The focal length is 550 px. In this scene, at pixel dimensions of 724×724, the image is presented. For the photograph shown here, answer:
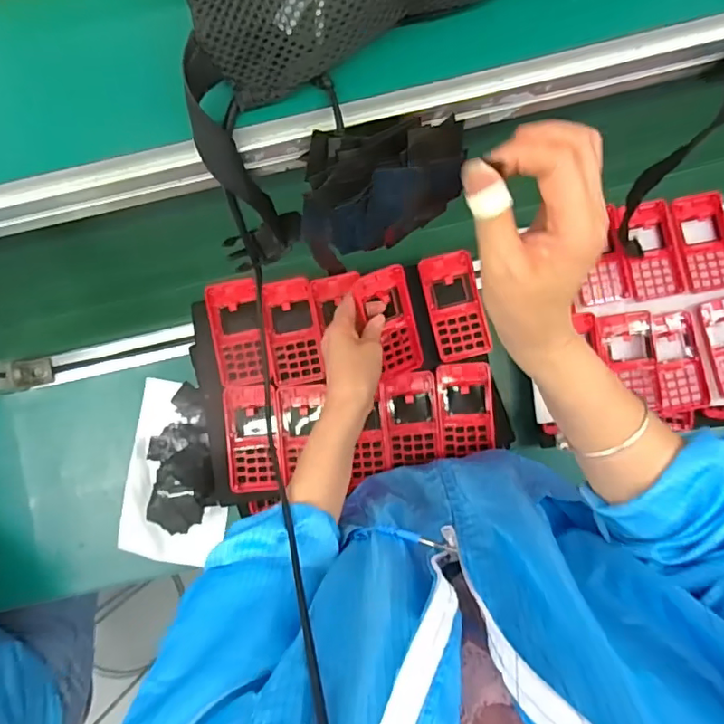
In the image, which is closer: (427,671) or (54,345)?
(427,671)

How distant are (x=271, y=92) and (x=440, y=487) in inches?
14.97

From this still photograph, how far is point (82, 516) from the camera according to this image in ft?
2.695

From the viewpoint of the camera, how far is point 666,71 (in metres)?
0.344

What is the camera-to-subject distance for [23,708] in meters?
0.882

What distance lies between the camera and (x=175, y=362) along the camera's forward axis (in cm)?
86.1

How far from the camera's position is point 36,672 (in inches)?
36.59

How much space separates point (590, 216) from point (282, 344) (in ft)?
1.413

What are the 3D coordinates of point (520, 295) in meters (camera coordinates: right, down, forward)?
(0.089, -0.037, 0.309)

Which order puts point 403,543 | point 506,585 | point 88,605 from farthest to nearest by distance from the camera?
1. point 88,605
2. point 403,543
3. point 506,585

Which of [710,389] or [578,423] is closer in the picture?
[578,423]

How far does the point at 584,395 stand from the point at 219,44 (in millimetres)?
290

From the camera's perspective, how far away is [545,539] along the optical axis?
1.264ft

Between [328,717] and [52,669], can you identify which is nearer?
[328,717]

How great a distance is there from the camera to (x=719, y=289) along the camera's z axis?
0.698 meters

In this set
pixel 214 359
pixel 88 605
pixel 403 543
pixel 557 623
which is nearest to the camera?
pixel 557 623

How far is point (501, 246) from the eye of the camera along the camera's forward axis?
0.303 meters

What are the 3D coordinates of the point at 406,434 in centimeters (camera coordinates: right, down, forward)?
(5.3, 8.7, 65.3)

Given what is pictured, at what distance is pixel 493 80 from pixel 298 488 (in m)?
0.339

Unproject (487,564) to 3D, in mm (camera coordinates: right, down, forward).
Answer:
(86, 139, 377)

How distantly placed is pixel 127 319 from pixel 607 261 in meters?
0.686

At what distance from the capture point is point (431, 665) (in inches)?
10.72
